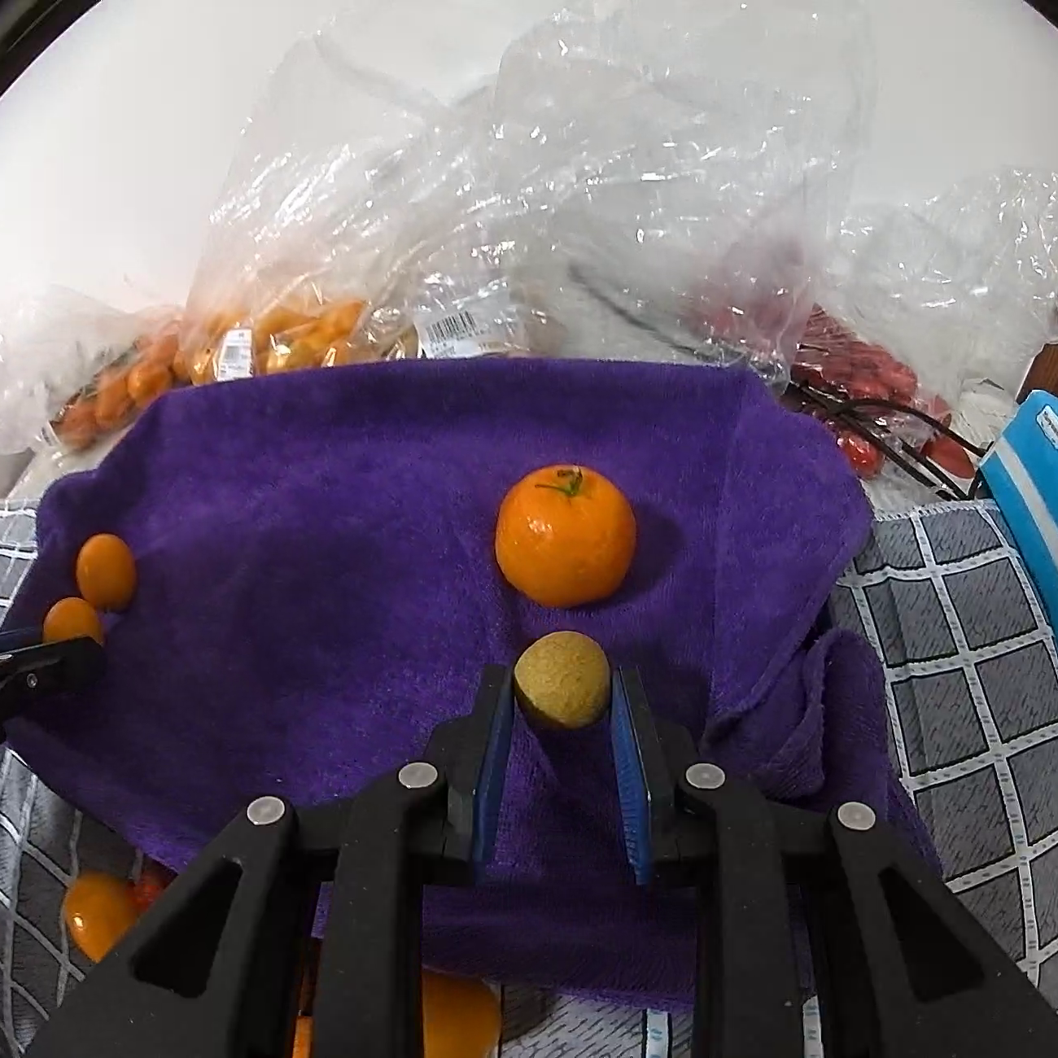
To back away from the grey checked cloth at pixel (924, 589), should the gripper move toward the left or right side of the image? left
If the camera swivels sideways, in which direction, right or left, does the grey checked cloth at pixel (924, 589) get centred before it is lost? right
